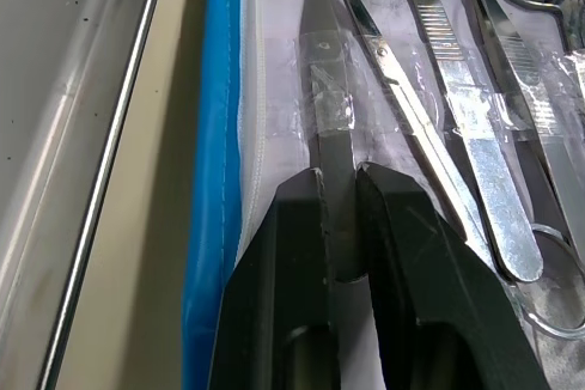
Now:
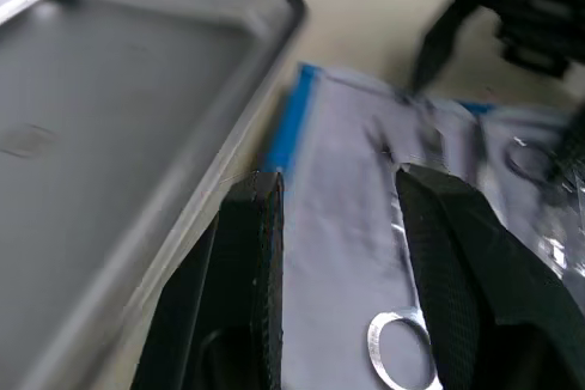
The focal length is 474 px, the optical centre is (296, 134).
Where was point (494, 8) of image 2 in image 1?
out of view
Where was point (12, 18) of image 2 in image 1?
out of view
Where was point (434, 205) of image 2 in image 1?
on the gripper
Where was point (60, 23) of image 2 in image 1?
out of view
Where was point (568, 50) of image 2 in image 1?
out of view
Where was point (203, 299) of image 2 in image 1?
on the gripper
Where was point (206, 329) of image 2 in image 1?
on the gripper
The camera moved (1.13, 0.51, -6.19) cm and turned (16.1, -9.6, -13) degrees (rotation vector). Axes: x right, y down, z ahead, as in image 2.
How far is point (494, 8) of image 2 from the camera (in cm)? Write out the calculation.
In image 1: out of view, so can't triangulate
Depth by eye ≈ 25.6 cm
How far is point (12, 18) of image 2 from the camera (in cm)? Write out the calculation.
In image 1: out of view, so can't triangulate
Depth by eye ≈ 31.0 cm
